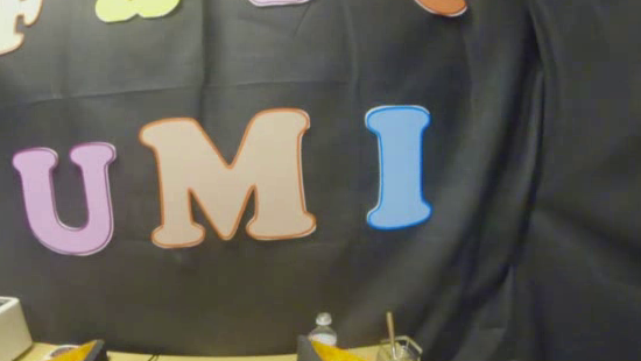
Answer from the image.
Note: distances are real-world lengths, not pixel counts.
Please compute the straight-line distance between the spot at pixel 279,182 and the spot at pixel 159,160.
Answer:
282 mm
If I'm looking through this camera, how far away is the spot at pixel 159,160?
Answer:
785 mm
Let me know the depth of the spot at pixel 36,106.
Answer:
683 mm
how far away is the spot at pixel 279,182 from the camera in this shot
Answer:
850 mm
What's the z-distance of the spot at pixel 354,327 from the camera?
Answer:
904 mm
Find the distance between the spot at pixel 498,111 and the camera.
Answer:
973 mm
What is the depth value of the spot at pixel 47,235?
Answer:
680 mm
